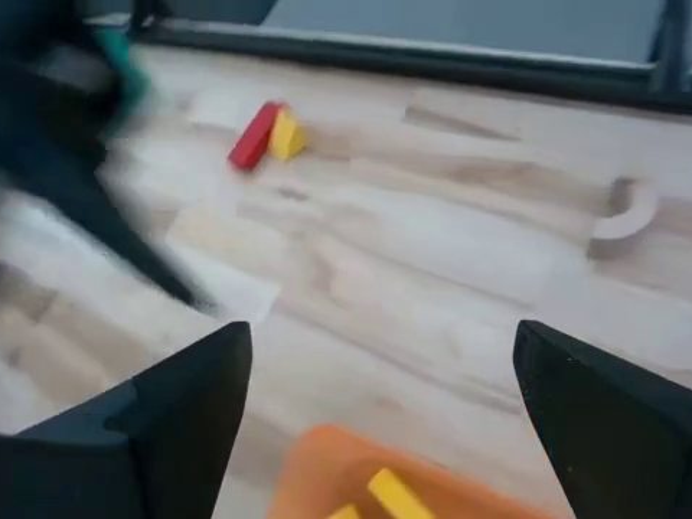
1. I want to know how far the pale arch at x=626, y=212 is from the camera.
That's 0.318 meters.
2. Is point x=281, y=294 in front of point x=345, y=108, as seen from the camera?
yes
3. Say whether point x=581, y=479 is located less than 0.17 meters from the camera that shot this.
yes
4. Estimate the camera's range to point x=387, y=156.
Looks like 0.407 meters.
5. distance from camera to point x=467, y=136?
Roughly 0.389 meters.
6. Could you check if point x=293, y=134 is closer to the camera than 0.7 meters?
yes
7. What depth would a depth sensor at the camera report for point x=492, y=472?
0.279 meters from the camera.
